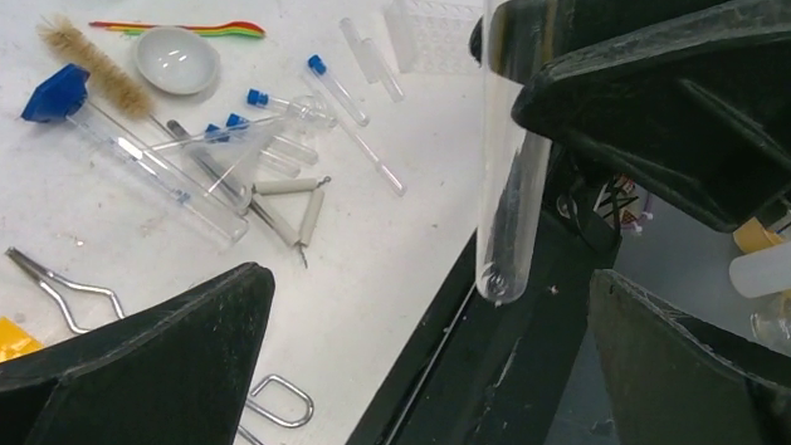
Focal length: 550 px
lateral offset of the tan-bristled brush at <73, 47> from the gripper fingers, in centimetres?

28.8 cm to the left

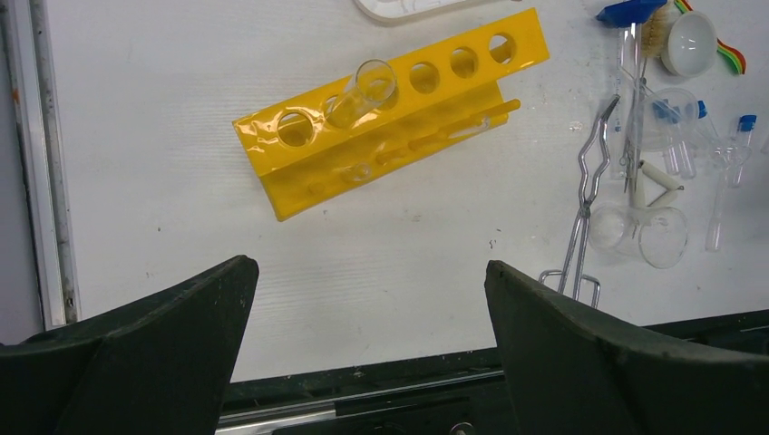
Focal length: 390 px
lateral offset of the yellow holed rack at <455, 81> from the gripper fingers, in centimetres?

5.4 cm to the right

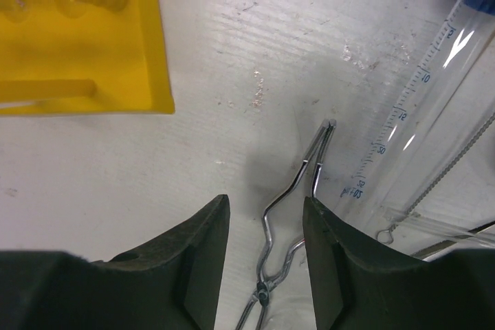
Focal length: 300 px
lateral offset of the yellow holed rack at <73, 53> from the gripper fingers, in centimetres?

9.8 cm to the left

